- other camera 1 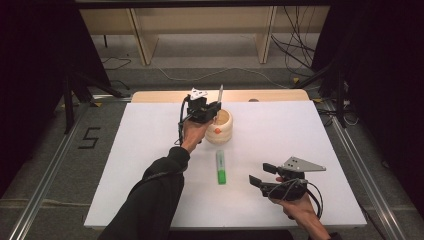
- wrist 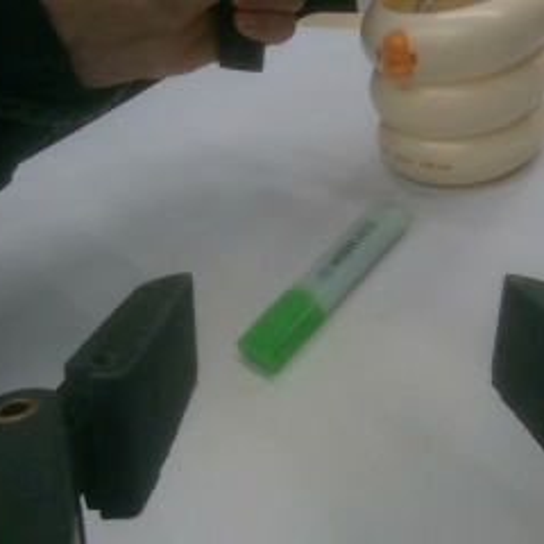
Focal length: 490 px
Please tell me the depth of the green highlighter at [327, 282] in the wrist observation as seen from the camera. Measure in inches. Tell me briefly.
9.6 inches from the camera.
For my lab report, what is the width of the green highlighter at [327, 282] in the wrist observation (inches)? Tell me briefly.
0.9 inches or so.
